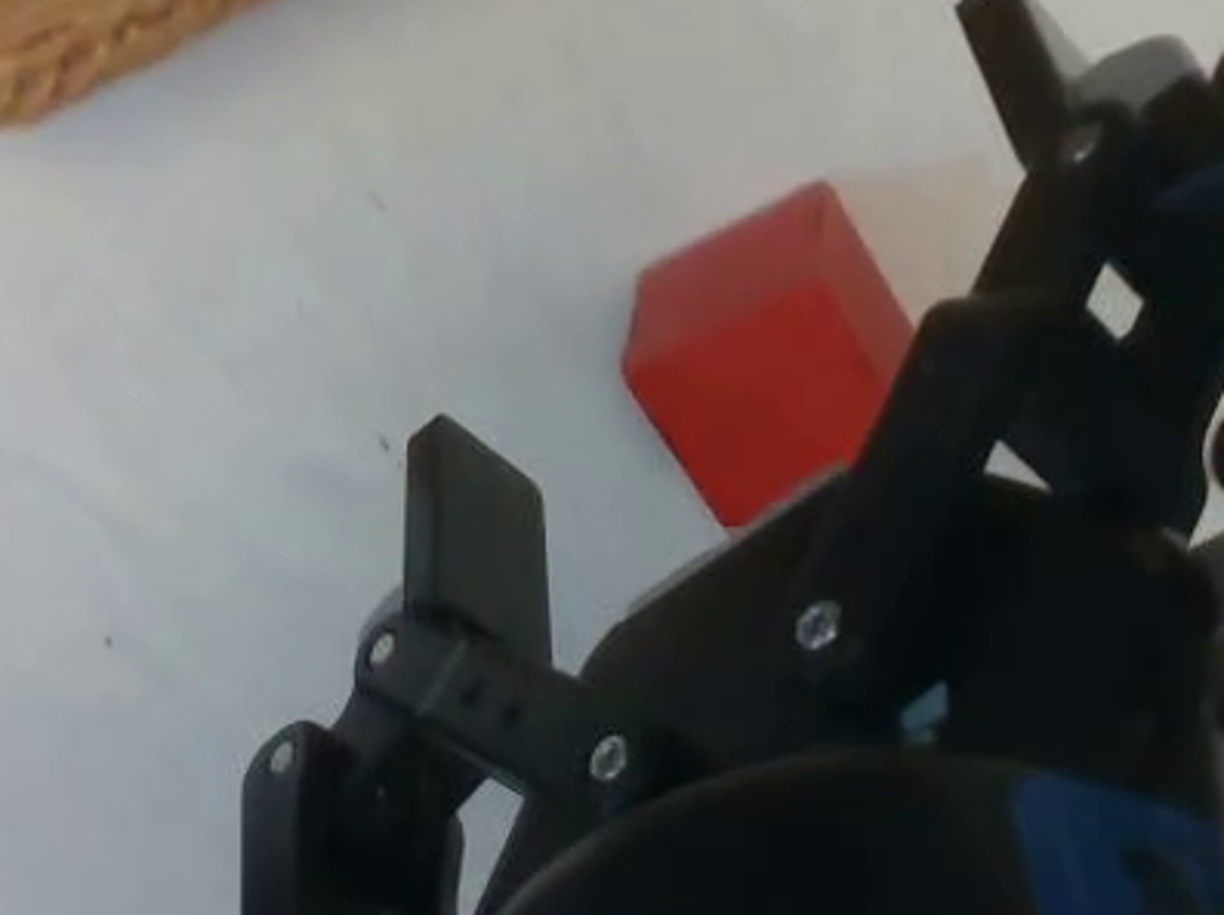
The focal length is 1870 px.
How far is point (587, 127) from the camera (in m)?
0.428
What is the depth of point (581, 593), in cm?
50.2
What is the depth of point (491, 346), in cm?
46.4
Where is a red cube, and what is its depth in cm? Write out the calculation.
Pixel: (766, 346)
Edges: (653, 421), (885, 287)
Span in the image = sqrt((885 - 653)^2 + (421 - 287)^2) = 268 px
True span ≈ 6.2 cm
Distance from the camera = focal length * true span / span in the image = 1870 * 6.2 / 268 = 43.3 cm
